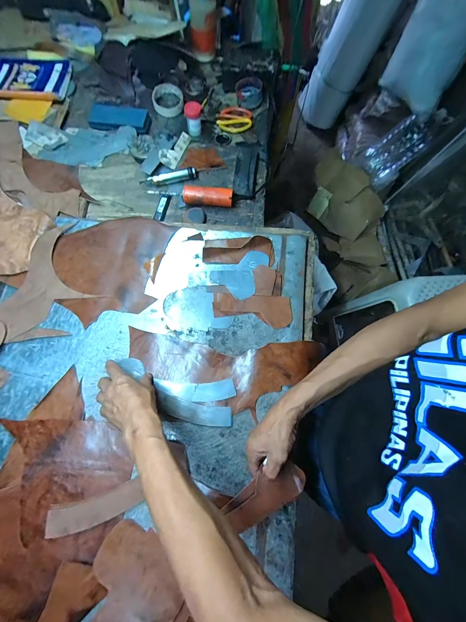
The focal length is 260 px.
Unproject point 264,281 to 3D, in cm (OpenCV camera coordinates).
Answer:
(6.5, -6.2, 54.8)

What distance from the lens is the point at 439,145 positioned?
132.0 centimetres

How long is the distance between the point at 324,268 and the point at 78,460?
1026 mm

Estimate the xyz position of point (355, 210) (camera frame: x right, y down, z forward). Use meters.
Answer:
(0.695, -0.570, 1.505)

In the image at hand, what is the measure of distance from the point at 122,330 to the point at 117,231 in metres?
0.23

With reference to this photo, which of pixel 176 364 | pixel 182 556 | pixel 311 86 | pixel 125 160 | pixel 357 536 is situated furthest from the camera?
pixel 311 86

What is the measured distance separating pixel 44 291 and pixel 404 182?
174.0cm

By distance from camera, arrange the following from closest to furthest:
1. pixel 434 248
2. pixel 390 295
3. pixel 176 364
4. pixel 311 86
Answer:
1. pixel 176 364
2. pixel 390 295
3. pixel 434 248
4. pixel 311 86

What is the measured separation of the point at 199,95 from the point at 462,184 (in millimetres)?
1373

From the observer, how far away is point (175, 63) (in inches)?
29.74

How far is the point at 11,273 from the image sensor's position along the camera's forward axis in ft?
1.81

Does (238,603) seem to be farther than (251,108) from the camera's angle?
No

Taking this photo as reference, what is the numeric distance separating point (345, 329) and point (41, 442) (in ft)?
4.52

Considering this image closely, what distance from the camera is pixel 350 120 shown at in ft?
5.35

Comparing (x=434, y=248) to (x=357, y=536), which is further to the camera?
(x=434, y=248)

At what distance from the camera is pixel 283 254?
56.6cm

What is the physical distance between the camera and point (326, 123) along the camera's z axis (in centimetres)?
178.6

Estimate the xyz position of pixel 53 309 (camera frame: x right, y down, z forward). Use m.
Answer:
(-0.368, -0.002, 0.543)

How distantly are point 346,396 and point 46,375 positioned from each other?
0.54 m

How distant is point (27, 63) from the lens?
75.8 centimetres

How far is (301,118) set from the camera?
184.1cm

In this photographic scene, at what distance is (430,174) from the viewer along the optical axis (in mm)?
1392

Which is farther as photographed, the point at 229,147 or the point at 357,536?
the point at 229,147
